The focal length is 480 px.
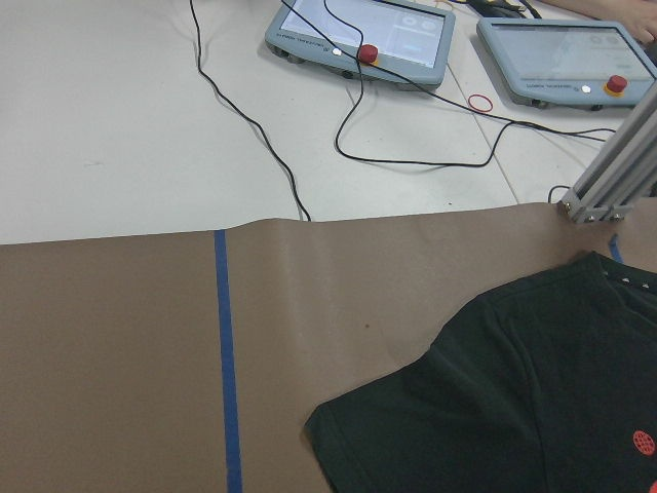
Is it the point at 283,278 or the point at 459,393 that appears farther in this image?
the point at 283,278

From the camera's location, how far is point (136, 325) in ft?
1.285

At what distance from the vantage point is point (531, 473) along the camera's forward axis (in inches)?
14.14

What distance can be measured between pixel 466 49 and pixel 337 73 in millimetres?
260

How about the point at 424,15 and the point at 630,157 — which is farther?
the point at 424,15

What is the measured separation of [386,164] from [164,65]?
0.383 meters

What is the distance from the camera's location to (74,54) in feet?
2.404

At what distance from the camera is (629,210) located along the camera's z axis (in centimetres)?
50.6

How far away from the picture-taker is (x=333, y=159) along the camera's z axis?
673 mm

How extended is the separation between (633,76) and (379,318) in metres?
0.729

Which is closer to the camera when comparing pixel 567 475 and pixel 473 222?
pixel 567 475

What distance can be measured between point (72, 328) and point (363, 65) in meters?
0.573

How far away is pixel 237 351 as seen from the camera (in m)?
0.389

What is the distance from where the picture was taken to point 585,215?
1.635 feet

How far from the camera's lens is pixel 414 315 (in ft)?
1.407

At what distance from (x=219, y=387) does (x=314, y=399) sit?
75 mm

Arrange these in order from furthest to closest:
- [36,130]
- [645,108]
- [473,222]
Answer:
[36,130] → [473,222] → [645,108]

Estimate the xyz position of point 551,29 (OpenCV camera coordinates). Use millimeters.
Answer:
(413, -408, 883)

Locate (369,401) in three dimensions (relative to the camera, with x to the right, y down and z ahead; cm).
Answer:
(3.2, 12.1, 37.9)

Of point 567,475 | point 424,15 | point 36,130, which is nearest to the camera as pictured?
point 567,475

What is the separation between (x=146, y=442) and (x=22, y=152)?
1.504 feet

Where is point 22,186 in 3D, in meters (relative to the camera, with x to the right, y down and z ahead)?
(-0.374, -0.077, 0.581)

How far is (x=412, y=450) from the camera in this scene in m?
0.361
